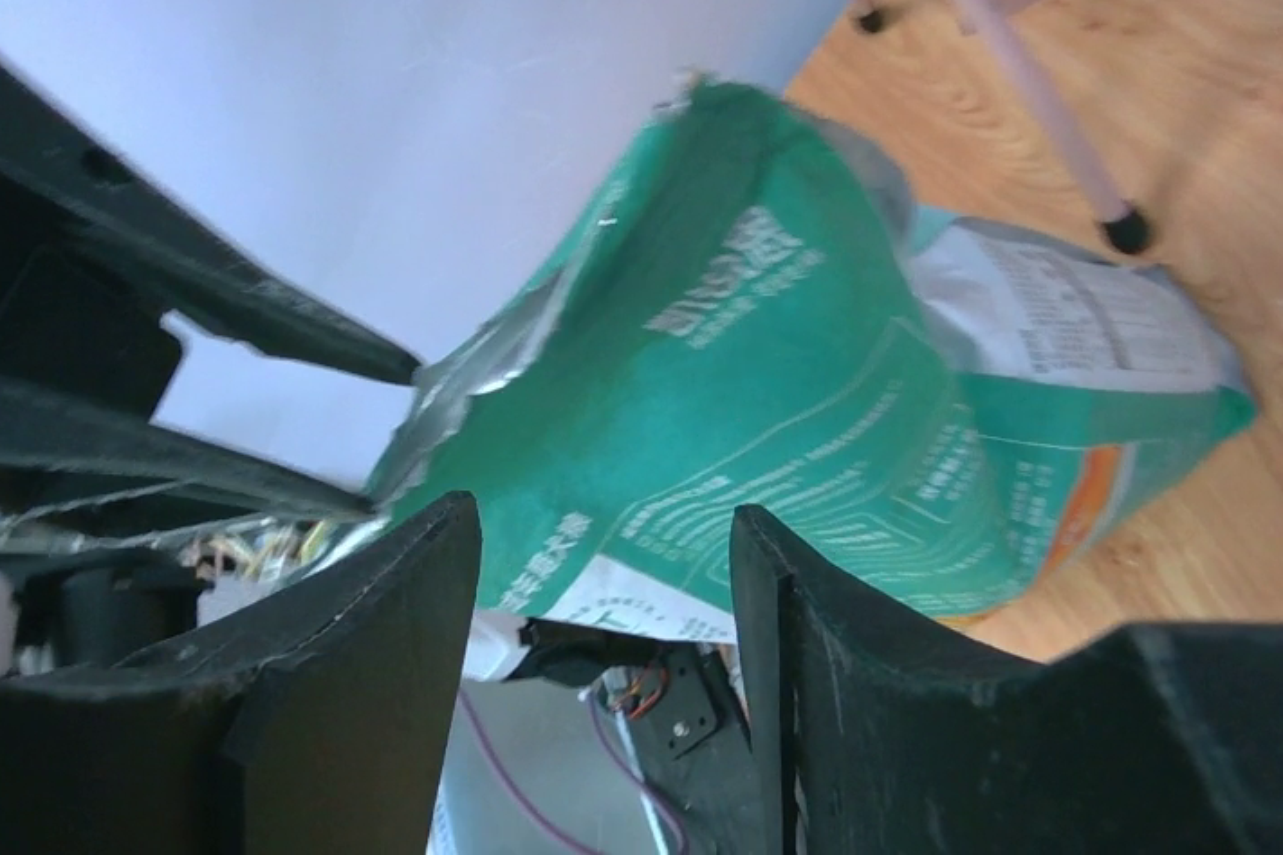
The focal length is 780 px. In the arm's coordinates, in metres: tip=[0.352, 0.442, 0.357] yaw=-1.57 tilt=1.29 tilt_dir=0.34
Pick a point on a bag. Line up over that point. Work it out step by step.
Bag: at (839, 358)
Spot straight below the gripper: (927, 547)
Error right in the image ≈ 0.020 m (measured in the arm's xy plane; from this camera angle, the point appears left of the landing spot)
Error up in the image ≈ 0.037 m
Image right, in the arm's axes = (cos(yaw), sin(yaw)) = (cos(-1.57), sin(-1.57)) = (0.001, -1.000)
Image up, in the arm's axes = (-sin(yaw), cos(yaw)) = (1.000, 0.001)
Move = error right × image right + error up × image up = 0.020 × (0.001, -1.000) + 0.037 × (1.000, 0.001) = (0.037, -0.020) m
Target = tip + move = (0.352, 0.442) + (0.037, -0.020) = (0.389, 0.422) m
Length of the move = √(0.037² + (-0.020)²) = 0.042 m
Lined up already (within 0.02 m)? 0.042 ≥ 0.02, so no
